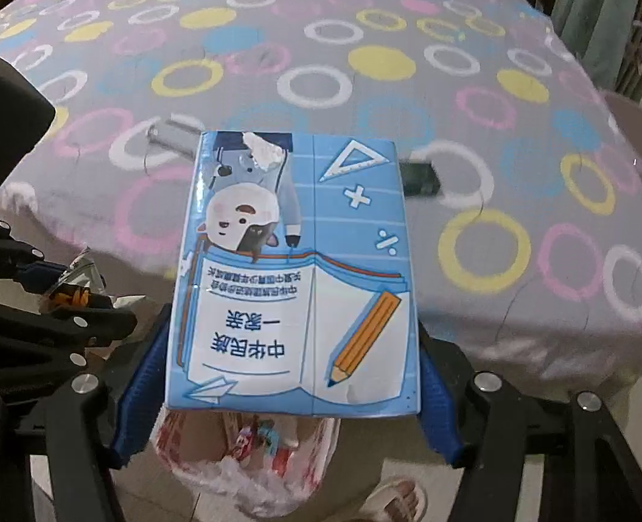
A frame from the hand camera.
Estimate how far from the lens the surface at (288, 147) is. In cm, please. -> Roughly 10.6cm from the viewpoint.
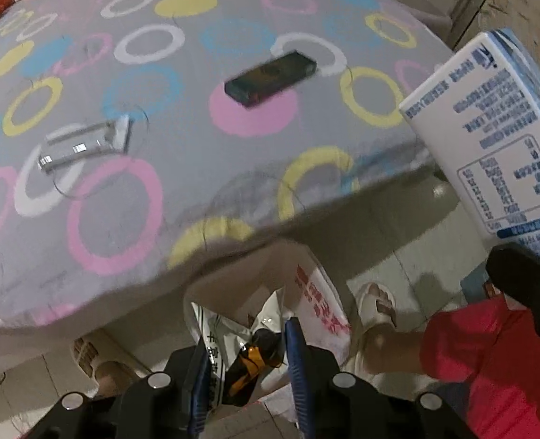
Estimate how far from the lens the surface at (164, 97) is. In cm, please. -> Roughly 29.0cm from the viewpoint.
